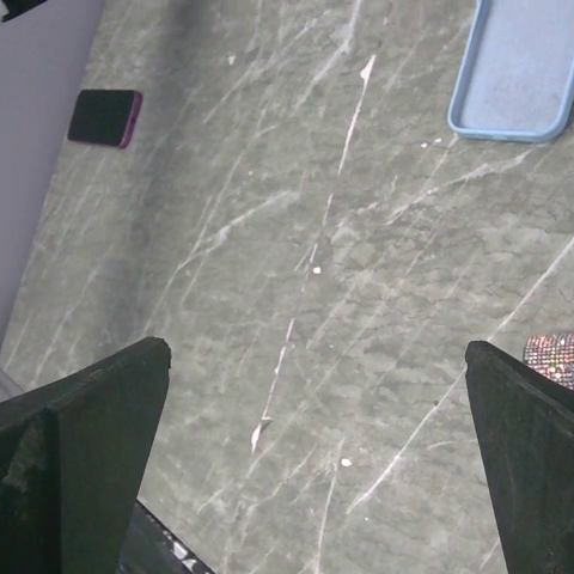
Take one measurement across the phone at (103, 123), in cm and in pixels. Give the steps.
Physical size ≈ 7.0 cm
Opposite edges: (100, 144), (109, 90)
Size in the image = sqrt((109 - 100)^2 + (144 - 90)^2) = 55 px
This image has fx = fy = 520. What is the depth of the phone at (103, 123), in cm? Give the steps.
Distance = focal length * physical size / size in the image = 520 * 7.0 / 55 = 66.2 cm
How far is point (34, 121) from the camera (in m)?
0.718
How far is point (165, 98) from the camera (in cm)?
57.8
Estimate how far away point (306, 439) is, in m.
0.381
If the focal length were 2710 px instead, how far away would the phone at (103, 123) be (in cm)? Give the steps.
Distance = focal length * physical size / size in the image = 2710 * 7.0 / 55 = 344.9 cm
